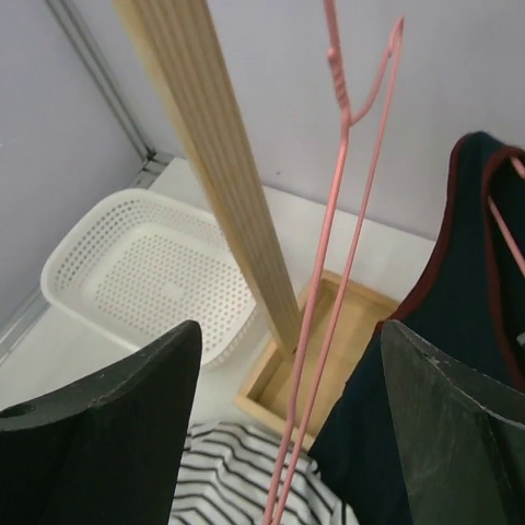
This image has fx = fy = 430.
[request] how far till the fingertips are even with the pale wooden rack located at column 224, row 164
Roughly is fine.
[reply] Approx. 17 centimeters.
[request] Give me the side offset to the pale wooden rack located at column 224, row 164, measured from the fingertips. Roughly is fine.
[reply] Estimate: 5 centimeters to the left.
